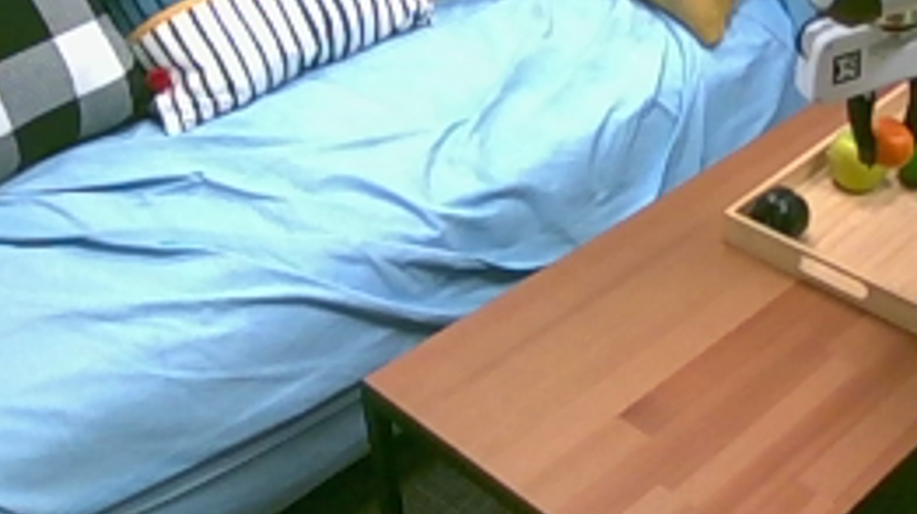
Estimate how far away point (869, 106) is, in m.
1.35
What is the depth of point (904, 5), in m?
1.14
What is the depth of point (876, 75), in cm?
131.9
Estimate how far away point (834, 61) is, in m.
1.29
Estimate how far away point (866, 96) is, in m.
1.34
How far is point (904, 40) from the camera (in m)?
1.31
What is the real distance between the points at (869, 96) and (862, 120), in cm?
2.8
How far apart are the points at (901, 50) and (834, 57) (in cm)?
7.4
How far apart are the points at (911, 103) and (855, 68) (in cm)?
10.5
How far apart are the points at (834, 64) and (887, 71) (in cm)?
6.3
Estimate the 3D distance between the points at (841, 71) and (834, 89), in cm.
1.8
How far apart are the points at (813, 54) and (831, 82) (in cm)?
3.6
